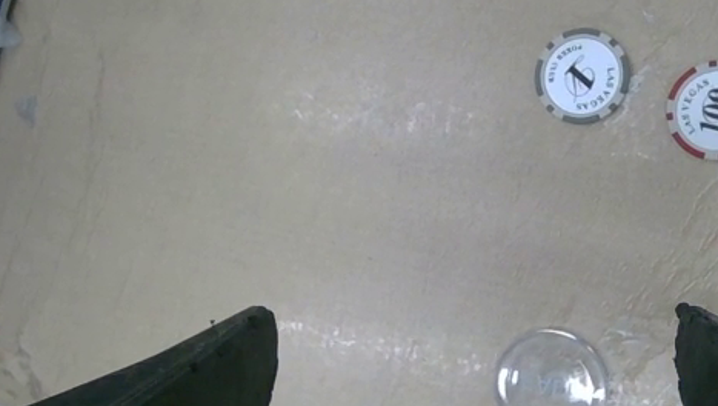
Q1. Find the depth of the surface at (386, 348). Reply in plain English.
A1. Roughly 32.1 centimetres.

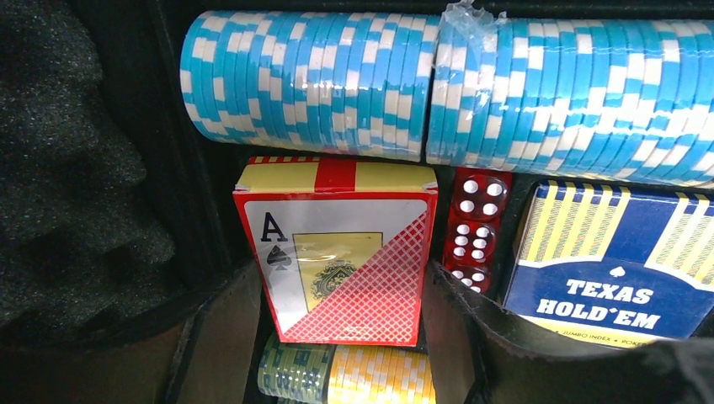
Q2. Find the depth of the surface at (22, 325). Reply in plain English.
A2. Roughly 9.8 centimetres.

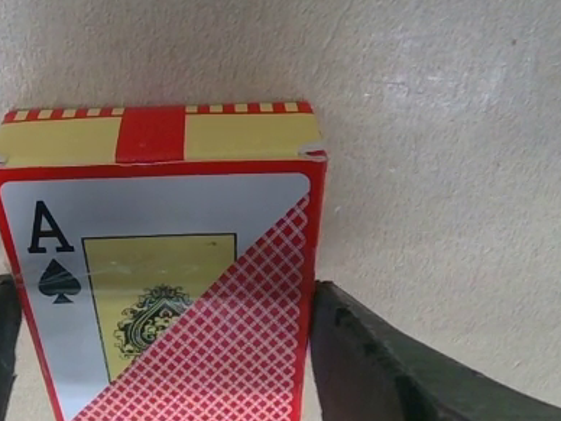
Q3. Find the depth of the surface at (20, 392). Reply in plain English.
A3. Roughly 18.4 centimetres.

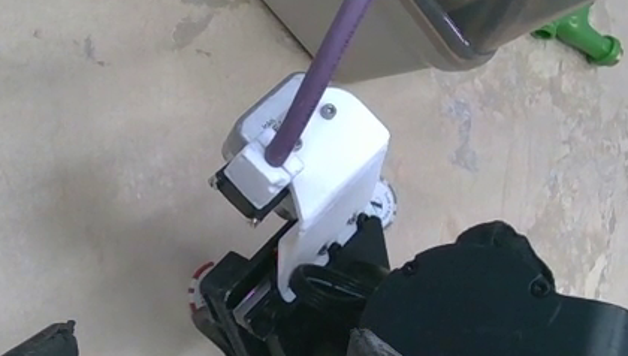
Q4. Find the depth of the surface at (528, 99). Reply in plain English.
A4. Roughly 58.0 centimetres.

